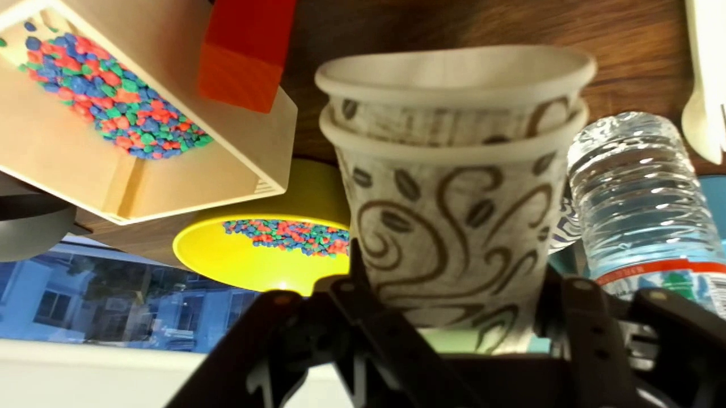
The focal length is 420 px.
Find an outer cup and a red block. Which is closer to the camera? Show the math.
Outer cup: at (455, 205), depth: about 9.7 cm
Red block: at (245, 43), depth: about 14.8 cm
Depths: 9.7 < 14.8
Closer to the camera: outer cup
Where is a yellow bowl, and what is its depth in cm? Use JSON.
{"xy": [256, 268], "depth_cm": 39.9}
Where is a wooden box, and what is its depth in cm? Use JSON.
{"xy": [134, 190], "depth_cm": 28.0}
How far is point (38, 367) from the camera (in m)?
0.712
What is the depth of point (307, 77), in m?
0.236
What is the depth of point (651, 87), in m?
0.230
